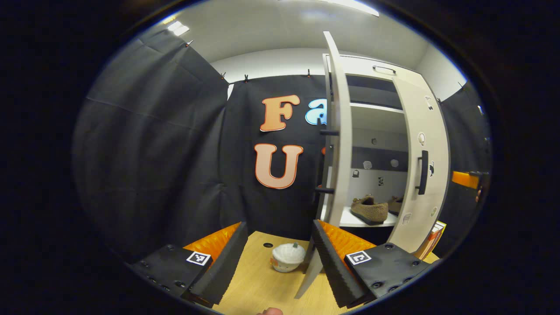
How far does the camera sit from the spot at (196, 157), in cm? Format: JSON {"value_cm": 72.7}
The spot at (259, 95) — depth, in cm? Format: JSON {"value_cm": 102.0}
Tell me the distance from the viewpoint to the spot at (251, 188). (in cm) Format: JSON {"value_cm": 99.1}
Which of the spot at (278, 75) and the spot at (179, 156) is at the greater distance from the camera? Format: JSON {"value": "spot at (278, 75)"}
